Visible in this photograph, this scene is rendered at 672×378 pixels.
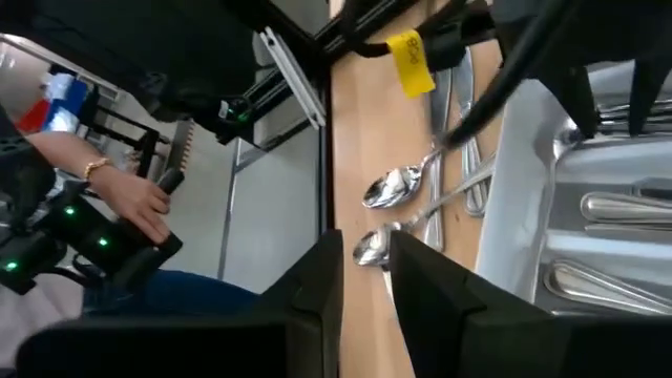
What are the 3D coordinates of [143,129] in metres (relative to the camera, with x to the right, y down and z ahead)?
(-2.024, -0.639, 3.606)

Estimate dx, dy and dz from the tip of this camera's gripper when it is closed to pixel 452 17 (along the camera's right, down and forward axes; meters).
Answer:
(0.062, -0.125, 0.101)

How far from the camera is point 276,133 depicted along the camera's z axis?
2273mm

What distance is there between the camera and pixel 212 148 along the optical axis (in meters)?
3.081

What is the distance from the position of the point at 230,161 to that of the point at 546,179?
2.661 meters

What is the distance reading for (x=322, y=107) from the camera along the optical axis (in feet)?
1.599

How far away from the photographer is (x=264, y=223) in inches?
80.41

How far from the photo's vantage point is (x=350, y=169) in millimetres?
414

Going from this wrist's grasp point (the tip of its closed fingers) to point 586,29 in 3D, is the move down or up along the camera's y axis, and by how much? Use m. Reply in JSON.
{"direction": "up", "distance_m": 0.078}

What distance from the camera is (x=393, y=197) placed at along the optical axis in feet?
1.081

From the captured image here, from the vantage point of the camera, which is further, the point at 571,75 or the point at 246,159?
the point at 246,159

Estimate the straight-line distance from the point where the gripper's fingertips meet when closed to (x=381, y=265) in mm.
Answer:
232

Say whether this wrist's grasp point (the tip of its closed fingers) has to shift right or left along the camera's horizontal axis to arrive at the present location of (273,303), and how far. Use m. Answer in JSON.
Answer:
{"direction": "left", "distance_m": 0.021}

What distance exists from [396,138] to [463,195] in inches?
4.39

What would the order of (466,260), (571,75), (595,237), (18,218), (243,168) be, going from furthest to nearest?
(243,168), (18,218), (466,260), (595,237), (571,75)

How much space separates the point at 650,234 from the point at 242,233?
7.028 ft

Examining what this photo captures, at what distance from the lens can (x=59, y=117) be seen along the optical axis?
3070mm

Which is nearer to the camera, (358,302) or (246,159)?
(358,302)

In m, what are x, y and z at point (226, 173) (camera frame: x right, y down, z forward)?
(-0.846, -0.127, 2.676)

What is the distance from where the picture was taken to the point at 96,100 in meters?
3.366

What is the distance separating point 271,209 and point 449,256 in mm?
1817

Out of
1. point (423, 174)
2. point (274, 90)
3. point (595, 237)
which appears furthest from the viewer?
point (274, 90)

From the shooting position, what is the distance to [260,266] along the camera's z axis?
1916 millimetres

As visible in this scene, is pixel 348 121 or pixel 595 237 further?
pixel 348 121

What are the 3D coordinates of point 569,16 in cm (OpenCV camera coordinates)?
(8.1, -6.0, 11.6)

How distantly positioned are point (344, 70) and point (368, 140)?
0.475ft

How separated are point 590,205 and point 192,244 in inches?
108.26
